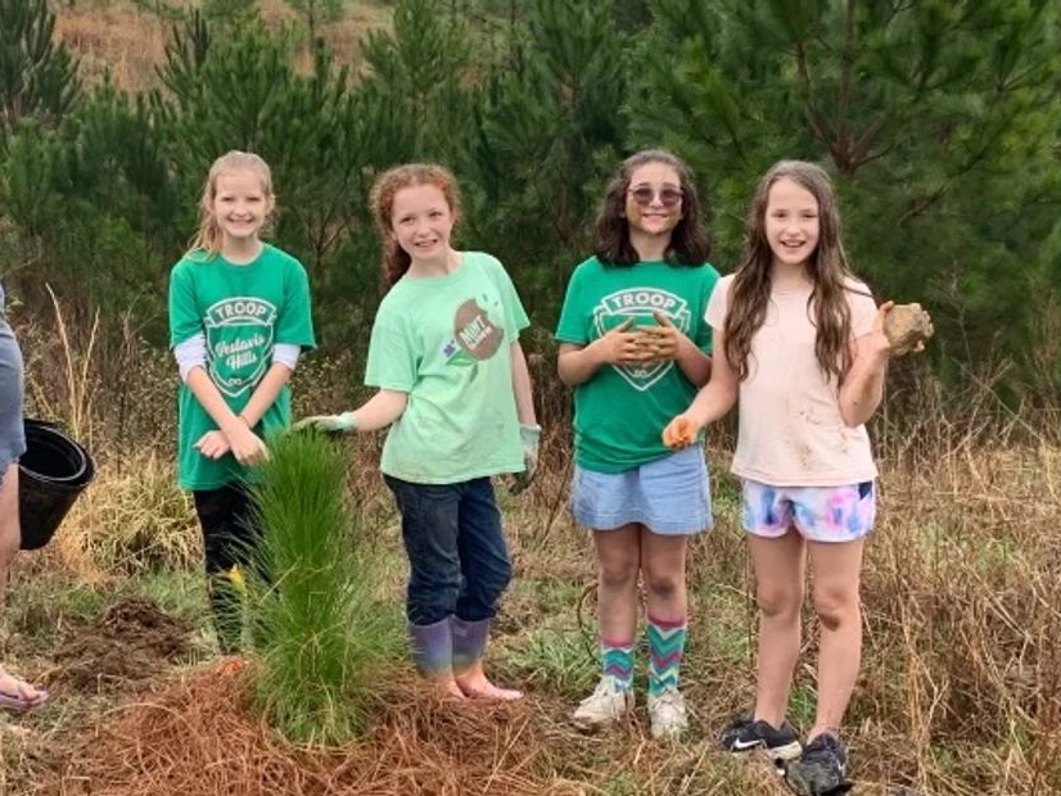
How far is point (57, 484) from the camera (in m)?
3.227
